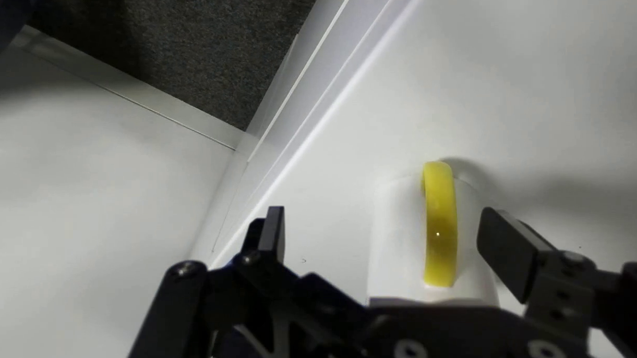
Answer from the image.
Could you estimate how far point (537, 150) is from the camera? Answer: Roughly 0.225 meters.
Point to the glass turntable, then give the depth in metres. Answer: I can't spot any glass turntable.
